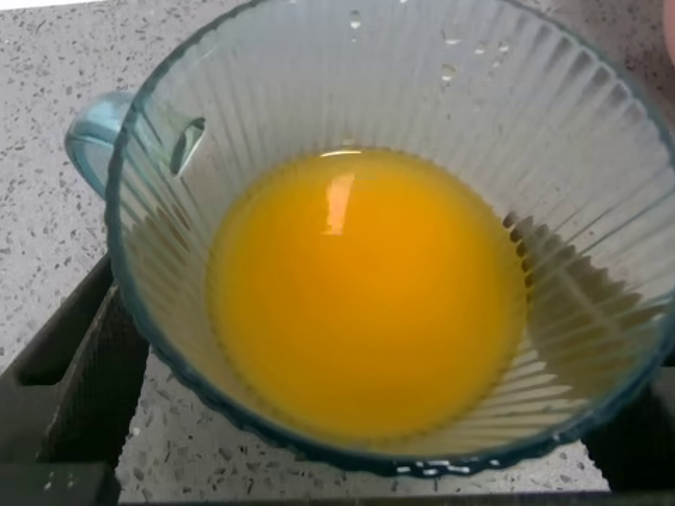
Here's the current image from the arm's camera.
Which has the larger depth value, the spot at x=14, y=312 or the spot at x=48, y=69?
spot at x=48, y=69
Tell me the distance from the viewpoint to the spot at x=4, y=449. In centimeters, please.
6.1
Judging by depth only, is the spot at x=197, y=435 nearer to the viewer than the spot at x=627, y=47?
Yep
